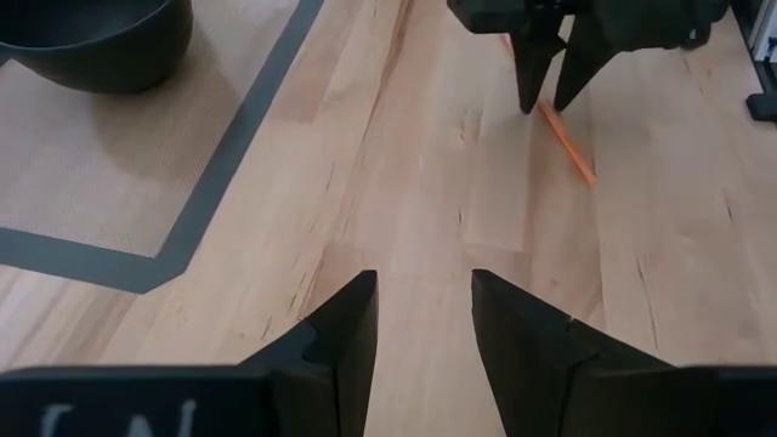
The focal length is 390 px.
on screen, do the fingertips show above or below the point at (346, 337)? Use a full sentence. In the frame, the fingertips are above the point at (346, 337).
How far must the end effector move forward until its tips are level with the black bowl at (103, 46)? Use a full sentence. Measured along the approach axis, the fingertips are short of the black bowl at (103, 46) by 20.4 centimeters.
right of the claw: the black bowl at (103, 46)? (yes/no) no
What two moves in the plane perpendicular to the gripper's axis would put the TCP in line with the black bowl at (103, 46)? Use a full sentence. Aligning the claw with the black bowl at (103, 46) in the gripper frame takes 21.5 centimeters left and 7.8 centimeters up.
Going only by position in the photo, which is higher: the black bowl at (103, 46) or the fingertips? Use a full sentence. The black bowl at (103, 46) is higher in the photo.
